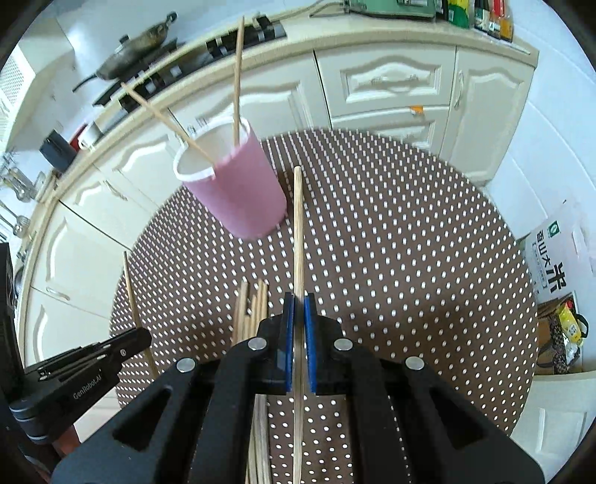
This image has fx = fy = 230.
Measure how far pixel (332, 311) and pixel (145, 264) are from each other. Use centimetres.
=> Approximately 27.6 cm.
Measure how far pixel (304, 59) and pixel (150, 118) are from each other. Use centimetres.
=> Approximately 43.9 cm.
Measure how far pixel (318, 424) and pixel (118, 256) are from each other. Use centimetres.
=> Approximately 130.9 cm.
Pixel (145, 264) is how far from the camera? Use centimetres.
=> I'd say 28.8 cm.
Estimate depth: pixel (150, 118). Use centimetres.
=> The depth is 47.2 cm.
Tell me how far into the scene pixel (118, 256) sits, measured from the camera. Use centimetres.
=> About 98.5 cm from the camera.
